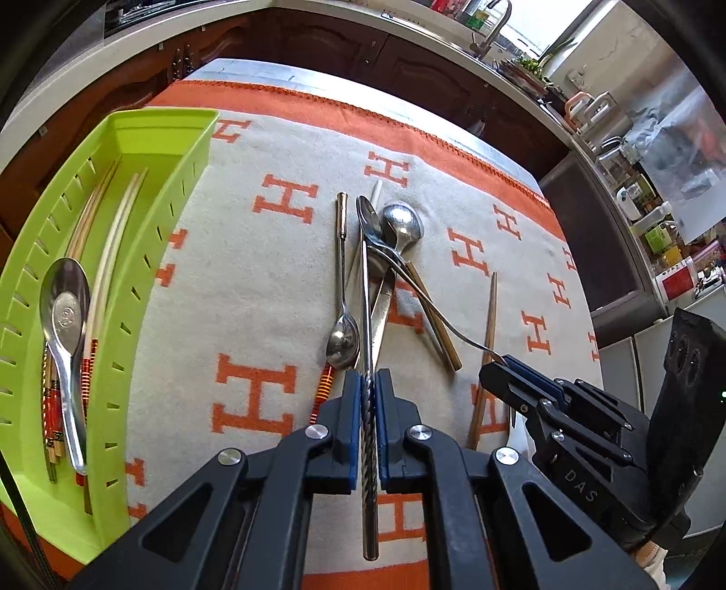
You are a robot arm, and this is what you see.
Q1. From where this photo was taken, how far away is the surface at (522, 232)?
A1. About 324 millimeters

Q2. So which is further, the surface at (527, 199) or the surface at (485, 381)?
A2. The surface at (527, 199)

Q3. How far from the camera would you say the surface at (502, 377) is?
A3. About 150 millimeters

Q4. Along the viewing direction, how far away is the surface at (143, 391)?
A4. About 115 millimeters

